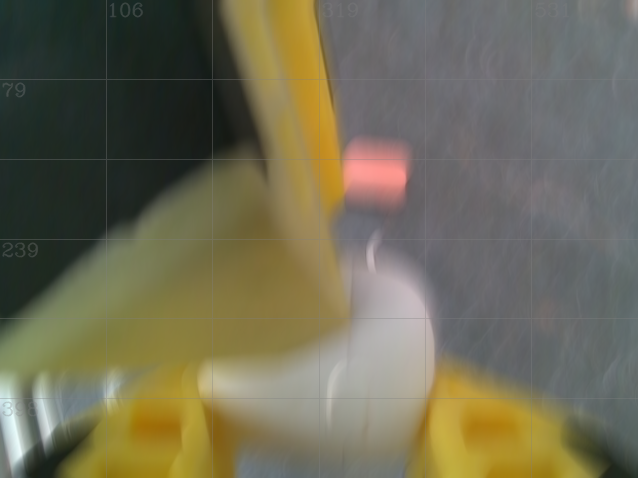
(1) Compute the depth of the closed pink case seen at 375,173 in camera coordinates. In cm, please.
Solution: From where the picture was taken, the closed pink case seen at 375,173 is about 34.7 cm away.
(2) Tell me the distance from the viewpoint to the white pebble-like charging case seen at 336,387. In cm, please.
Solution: The picture puts the white pebble-like charging case seen at 336,387 at a depth of 6.6 cm.
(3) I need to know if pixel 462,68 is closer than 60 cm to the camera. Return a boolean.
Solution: true
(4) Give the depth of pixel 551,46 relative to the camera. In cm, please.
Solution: The depth of pixel 551,46 is 44.5 cm.
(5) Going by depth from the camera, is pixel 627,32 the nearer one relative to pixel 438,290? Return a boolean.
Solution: false
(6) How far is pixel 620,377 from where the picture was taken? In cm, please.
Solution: The camera sees pixel 620,377 at a depth of 30.6 cm.
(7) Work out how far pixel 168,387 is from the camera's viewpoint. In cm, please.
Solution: The distance between the camera and pixel 168,387 comes out to 7.9 cm.
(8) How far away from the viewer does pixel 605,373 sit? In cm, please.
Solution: Pixel 605,373 sits 30.6 cm from the camera.
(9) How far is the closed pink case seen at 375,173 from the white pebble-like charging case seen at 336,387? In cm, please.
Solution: In the real scene, the closed pink case seen at 375,173 and the white pebble-like charging case seen at 336,387 are separated by 29.6 cm, point to point.
